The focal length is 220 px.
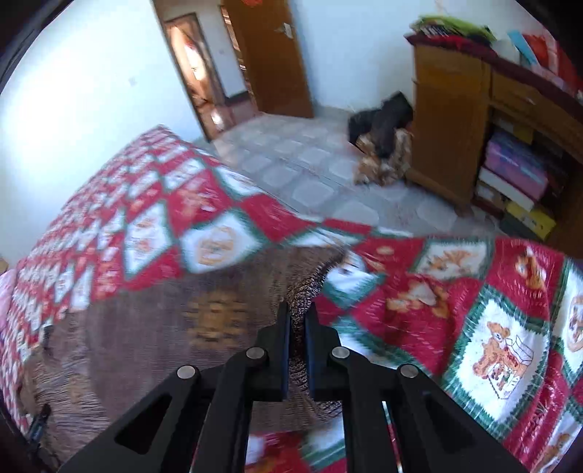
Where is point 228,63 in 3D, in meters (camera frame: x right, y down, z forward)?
(-1.131, -3.267, 2.748)

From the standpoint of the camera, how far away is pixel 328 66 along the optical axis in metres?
1.362

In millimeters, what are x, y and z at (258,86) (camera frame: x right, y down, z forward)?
(-403, -1883, 2037)

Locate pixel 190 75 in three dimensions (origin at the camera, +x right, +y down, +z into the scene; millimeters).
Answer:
(-1788, -3046, 2670)

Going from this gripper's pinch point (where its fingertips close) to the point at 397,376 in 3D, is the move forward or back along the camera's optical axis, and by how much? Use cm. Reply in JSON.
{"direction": "back", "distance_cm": 6.8}

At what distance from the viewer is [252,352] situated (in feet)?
0.246

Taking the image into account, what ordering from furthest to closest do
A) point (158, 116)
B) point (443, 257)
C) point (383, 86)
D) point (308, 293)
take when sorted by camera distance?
point (158, 116) > point (383, 86) > point (443, 257) > point (308, 293)

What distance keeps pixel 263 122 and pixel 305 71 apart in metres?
0.762

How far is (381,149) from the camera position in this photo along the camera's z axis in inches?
39.16

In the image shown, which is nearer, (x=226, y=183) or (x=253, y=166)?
(x=226, y=183)

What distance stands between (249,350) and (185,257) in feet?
0.637

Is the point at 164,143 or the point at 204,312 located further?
the point at 164,143

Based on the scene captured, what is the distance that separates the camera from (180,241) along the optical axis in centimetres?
25.5

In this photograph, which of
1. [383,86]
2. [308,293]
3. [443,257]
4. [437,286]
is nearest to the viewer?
[308,293]

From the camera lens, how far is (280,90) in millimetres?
1863

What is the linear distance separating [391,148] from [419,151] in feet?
0.554

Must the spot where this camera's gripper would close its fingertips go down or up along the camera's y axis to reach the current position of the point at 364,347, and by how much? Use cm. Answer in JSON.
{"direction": "down", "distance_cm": 3.3}

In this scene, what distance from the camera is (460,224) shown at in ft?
2.770

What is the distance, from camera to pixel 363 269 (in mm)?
203

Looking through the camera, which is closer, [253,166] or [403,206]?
[403,206]

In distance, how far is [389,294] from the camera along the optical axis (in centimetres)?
17.7

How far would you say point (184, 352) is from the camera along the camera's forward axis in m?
0.164

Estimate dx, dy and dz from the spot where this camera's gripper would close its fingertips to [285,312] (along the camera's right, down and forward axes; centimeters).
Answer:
(-0.5, -0.6, -2.0)

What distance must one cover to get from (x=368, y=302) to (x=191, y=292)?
16.3cm

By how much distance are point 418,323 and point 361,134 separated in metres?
1.302

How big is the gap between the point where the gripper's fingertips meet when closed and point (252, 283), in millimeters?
80

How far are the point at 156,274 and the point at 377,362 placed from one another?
248 millimetres
